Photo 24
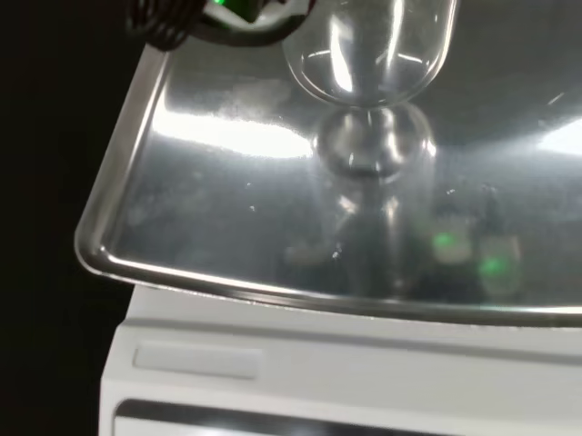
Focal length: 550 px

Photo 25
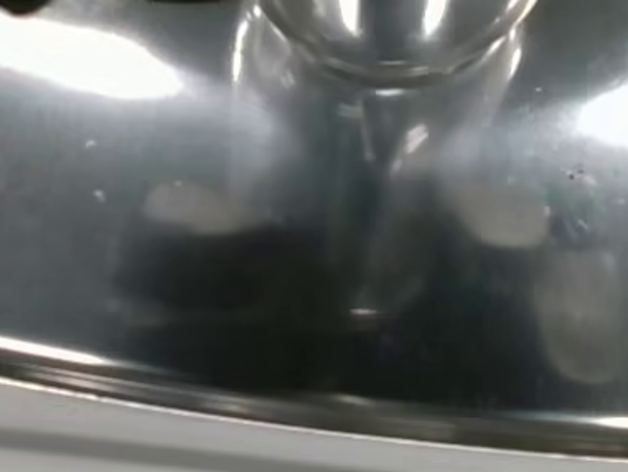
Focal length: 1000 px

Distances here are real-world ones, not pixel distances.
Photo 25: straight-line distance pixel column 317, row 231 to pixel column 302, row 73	2.9 cm
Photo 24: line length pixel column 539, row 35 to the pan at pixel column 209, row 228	13.0 cm
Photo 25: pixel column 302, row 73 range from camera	16.7 cm
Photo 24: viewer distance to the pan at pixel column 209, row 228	18.0 cm
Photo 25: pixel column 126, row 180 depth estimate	15.8 cm
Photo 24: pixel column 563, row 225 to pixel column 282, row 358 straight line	9.1 cm
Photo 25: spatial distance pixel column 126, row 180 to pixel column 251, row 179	2.0 cm
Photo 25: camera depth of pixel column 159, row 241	15.3 cm
